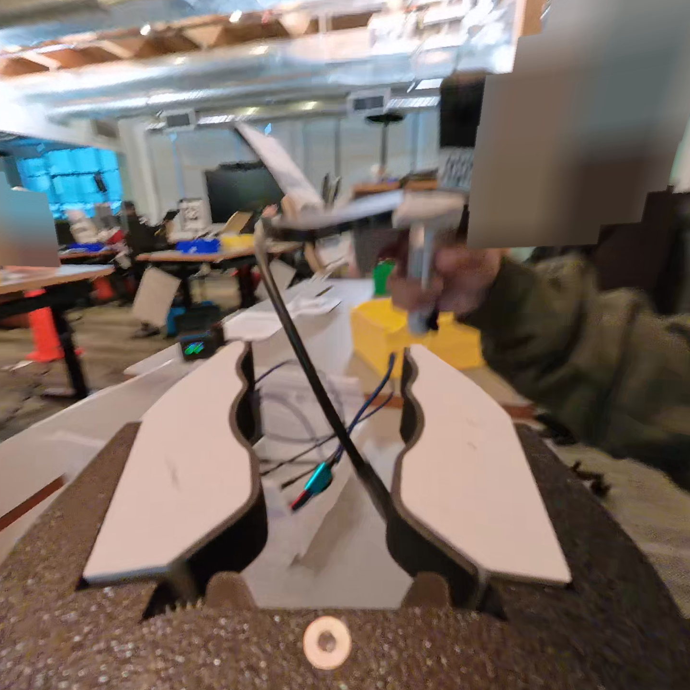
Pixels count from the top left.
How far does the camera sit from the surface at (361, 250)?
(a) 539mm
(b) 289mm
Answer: (b)
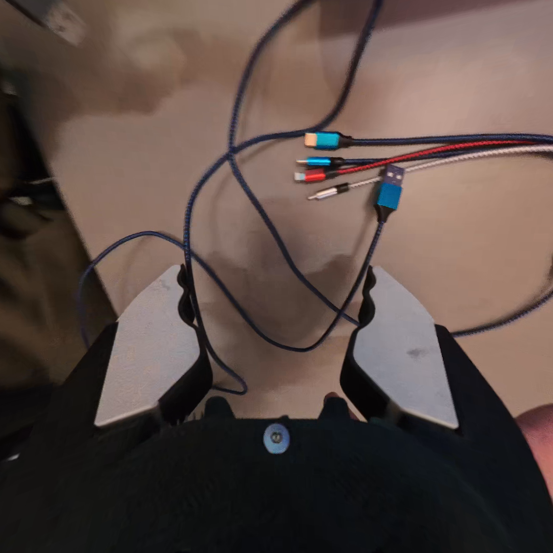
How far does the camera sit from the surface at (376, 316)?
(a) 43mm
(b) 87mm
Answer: (b)
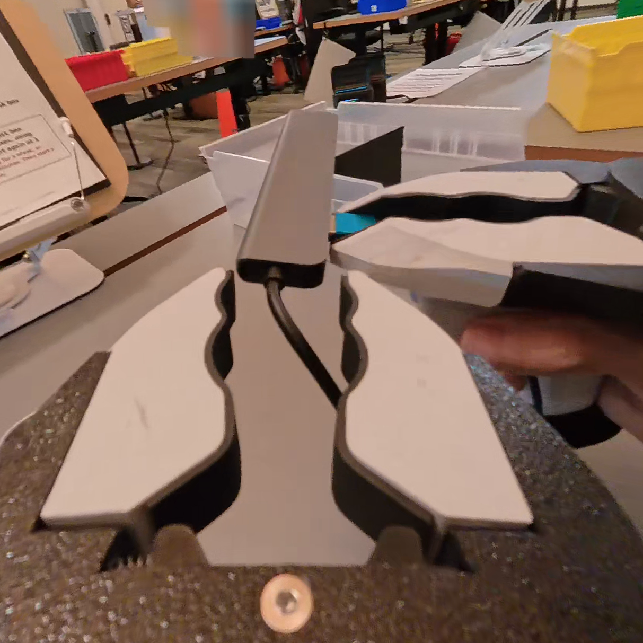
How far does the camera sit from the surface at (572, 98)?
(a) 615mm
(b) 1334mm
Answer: (a)
